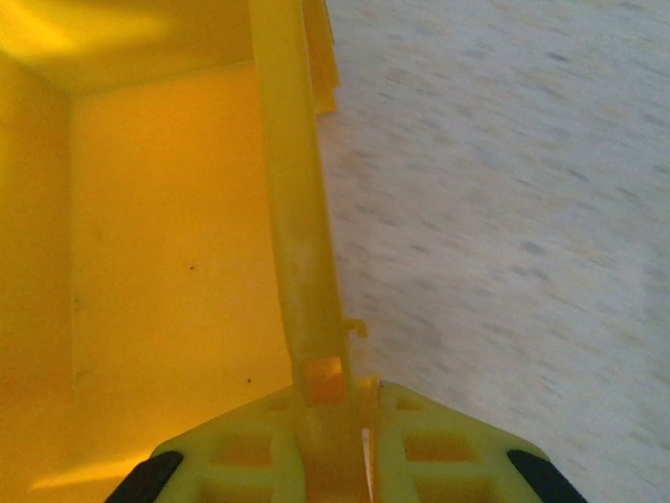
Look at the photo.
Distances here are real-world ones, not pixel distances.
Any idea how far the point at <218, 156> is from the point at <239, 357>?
7.3 cm

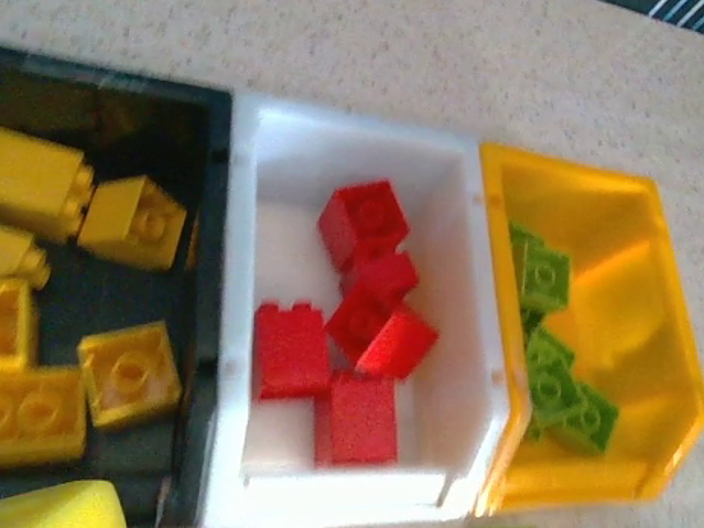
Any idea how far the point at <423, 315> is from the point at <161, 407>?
13.8 cm

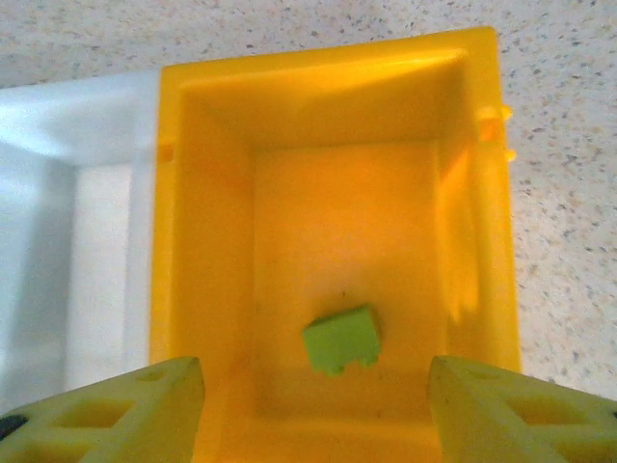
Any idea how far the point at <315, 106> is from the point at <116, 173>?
14.6 cm

